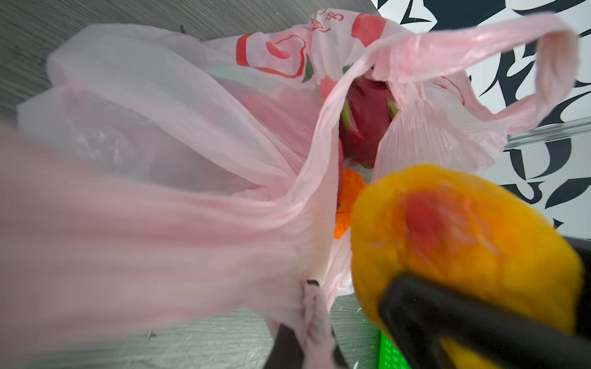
- Is pixel <56, 351> farther from the camera than pixel <327, 324>, or is it the other way around?
- Pixel <56, 351>.
- How far from pixel <327, 324> is pixel <299, 302>?
- About 2.1 cm.
- Pixel <434, 26> and pixel <299, 302>: which of them is farther from the lens?
- Pixel <434, 26>.
- Compute the depth of pixel <227, 307> in camera coordinates.
- About 16.6 cm.
- Find the real distance, not the image one, between pixel <228, 309> and pixel <129, 349>.
- About 6.4 cm.
- Give me the direct distance from pixel <56, 351> to pixel <434, 26>.
- About 73.5 cm.
- Give me the range from the camera to pixel <228, 309>.
- About 16.8 cm.
